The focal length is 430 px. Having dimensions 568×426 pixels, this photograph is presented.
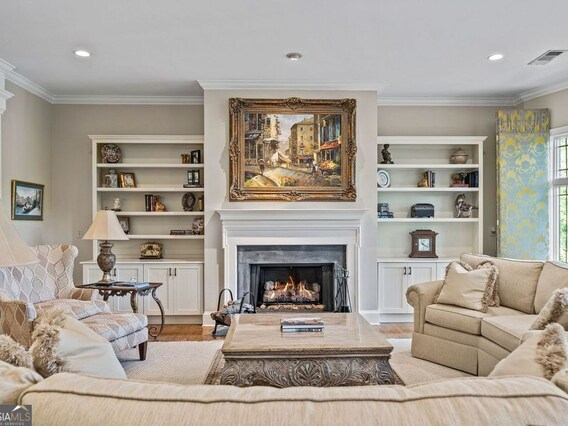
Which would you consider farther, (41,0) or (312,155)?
(312,155)

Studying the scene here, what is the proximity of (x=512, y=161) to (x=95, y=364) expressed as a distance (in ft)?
17.7

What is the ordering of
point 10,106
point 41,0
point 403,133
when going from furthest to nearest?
1. point 403,133
2. point 10,106
3. point 41,0

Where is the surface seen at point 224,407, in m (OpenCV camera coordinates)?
(-0.12, 0.39, 0.87)

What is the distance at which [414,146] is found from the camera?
567 centimetres

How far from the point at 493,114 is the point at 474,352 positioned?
11.9 feet

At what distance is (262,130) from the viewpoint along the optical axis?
16.6 ft

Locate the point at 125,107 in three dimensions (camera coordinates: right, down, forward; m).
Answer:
(-2.07, -1.38, 5.61)

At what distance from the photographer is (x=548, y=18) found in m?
3.36

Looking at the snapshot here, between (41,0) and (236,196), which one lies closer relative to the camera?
(41,0)

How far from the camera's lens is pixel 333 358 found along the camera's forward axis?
2.57 m

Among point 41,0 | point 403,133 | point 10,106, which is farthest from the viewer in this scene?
point 403,133

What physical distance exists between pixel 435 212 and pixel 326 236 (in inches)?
66.7

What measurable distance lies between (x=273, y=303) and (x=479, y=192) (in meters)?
2.97

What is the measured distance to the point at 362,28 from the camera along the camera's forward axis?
140 inches

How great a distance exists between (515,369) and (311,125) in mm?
4181

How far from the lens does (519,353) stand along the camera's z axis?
1.25 meters

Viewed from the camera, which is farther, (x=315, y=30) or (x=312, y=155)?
(x=312, y=155)

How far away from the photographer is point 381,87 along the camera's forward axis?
5114mm

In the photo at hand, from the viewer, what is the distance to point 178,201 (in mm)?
5611

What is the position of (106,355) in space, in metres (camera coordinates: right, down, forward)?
(-0.58, 0.46, 1.40)

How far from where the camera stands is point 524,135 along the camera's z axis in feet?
17.3

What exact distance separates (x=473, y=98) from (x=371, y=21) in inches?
112
